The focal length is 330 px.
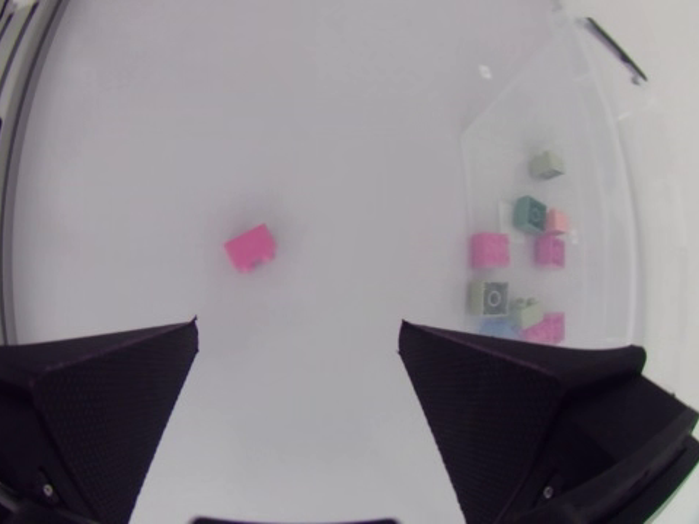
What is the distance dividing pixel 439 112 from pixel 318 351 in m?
0.251

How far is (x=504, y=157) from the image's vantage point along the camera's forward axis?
24.0cm

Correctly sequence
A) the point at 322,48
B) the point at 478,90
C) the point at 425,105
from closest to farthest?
the point at 322,48 < the point at 425,105 < the point at 478,90

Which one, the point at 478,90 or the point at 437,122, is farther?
the point at 478,90

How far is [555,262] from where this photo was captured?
0.595 ft

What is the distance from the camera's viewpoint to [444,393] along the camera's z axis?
0.079 m

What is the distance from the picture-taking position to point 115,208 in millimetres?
207

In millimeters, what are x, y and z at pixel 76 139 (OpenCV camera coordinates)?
(-229, -104, 196)

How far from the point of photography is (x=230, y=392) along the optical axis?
0.745 ft

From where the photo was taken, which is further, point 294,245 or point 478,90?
point 478,90

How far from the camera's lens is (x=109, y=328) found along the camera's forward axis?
7.90 inches

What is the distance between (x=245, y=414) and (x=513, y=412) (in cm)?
22.5

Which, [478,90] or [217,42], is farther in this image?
[478,90]

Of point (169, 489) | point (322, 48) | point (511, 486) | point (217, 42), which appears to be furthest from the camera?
point (322, 48)

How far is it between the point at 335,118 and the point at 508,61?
0.286m

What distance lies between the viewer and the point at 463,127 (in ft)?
1.014

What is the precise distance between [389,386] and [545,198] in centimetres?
18.9

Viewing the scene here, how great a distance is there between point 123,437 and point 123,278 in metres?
0.199

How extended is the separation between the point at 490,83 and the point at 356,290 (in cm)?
29.5

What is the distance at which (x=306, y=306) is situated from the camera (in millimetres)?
249

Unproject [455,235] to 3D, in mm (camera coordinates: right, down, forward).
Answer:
(98, -24, 294)

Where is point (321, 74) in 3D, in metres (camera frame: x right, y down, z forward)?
(-0.021, -0.169, 0.266)

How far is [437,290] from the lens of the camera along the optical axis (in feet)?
0.932
